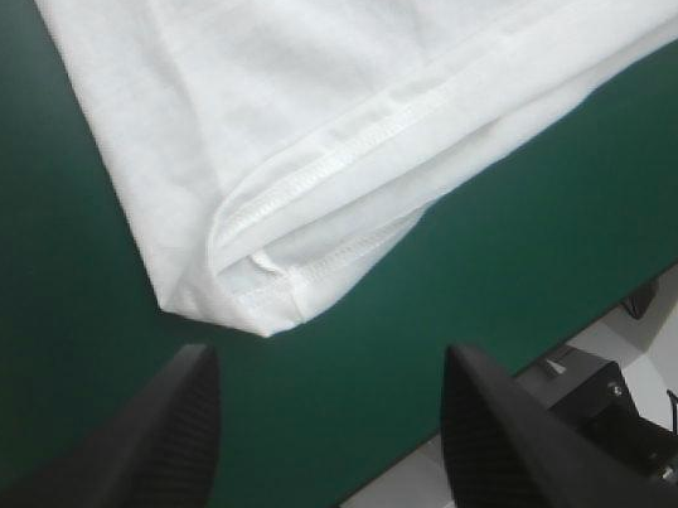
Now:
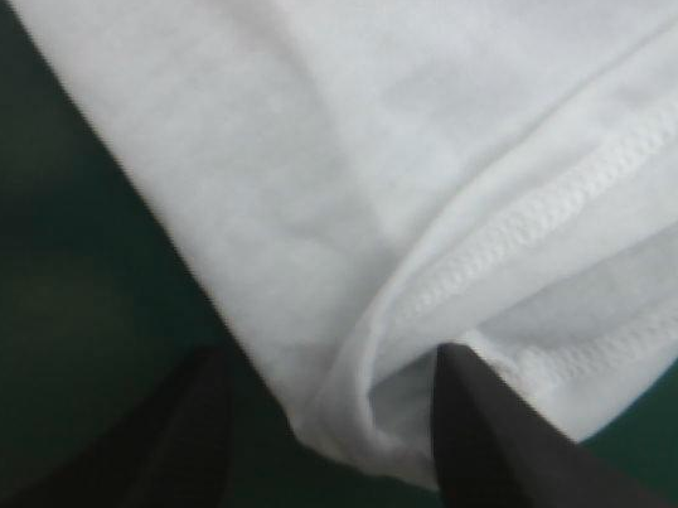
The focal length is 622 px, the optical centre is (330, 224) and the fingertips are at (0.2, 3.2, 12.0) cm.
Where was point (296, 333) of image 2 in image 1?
[169, 239]
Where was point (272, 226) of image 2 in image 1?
[163, 175]
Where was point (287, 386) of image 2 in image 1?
[161, 272]
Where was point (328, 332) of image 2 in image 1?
[185, 241]
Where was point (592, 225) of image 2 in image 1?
[321, 192]
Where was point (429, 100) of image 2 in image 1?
[246, 123]
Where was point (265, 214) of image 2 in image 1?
[160, 168]
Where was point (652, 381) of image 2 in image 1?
[354, 282]
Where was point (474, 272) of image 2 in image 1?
[264, 211]
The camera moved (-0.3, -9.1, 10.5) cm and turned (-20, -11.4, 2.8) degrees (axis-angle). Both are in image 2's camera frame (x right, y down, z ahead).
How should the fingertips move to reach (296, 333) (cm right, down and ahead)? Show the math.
Match in image 1: (169, 239)
Lens distortion: small
With the camera's turn undone = (169, 239) rotated by (20, 11.4, -2.8) degrees = (288, 22)
Parallax in y = 22 - 333 = -311 px
Pixels from centre = 22 - 224 = -202 px
Depth = (focal length × move down - pixels from centre × move ahead) / parallax = (622 × (-9.1) - (-202) × 10.5) / (-311) = (-5660.2 - (-2121)) / (-311) = -3539.2 / (-311) = 11.4 cm
Right of the camera = (x - centre x) × depth / focal length = (296 - 330) × 11.4 / 622 = -0.6 cm
Down from the camera = (y - centre y) × depth / focal length = (333 - 224) × 11.4 / 622 = 2.0 cm
From the fingertips = (right, down, depth) - fingertips = (-0.6, 2.0, 11.4) - (0.2, 3.2, 12.0) = (-0.8, -1.2, -0.6) cm
If I closed now, would that point be between the fingertips? maybe
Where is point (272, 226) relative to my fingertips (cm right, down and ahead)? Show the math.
Match in image 1: (163, 175)
Lens distortion: small
With the camera's turn undone = (163, 175) rotated by (20, 11.4, -2.8) degrees = (275, -48)
Parallax in y = -48 - 226 = -274 px
Pixels from centre = -48 - 224 = -272 px
Depth = (focal length × move down - pixels from centre × move ahead) / parallax = (622 × (-9.1) - (-272) × 10.5) / (-274) = (-5660.2 - (-2856)) / (-274) = -2804.2 / (-274) = 10.2 cm
Right of the camera = (x - centre x) × depth / focal length = (272 - 330) × 10.2 / 622 = -1.0 cm
Down from the camera = (y - centre y) × depth / focal length = (226 - 224) × 10.2 / 622 = 0.0 cm
From the fingertips = (right, down, depth) - fingertips = (-1.0, 0.0, 10.2) - (0.2, 3.2, 12.0) = (-1.2, -3.2, -1.8) cm
If I closed now, would that point be between the fingertips? no
